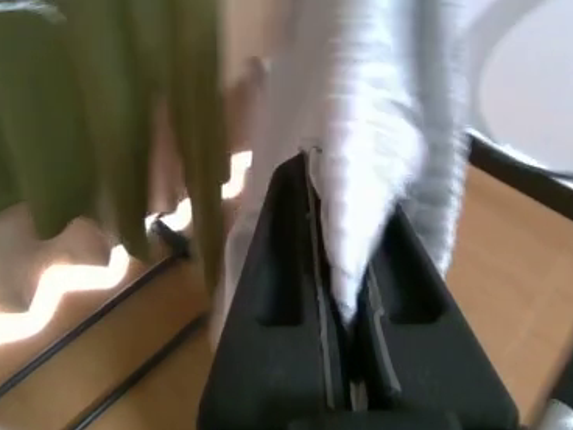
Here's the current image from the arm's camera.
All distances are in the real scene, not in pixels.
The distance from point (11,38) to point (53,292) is 71 cm.
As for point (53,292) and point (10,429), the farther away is point (53,292).
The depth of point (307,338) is 8 cm.
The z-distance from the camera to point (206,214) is 64 cm.
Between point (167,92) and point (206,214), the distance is 17 cm.
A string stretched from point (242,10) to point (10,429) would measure 90 cm.
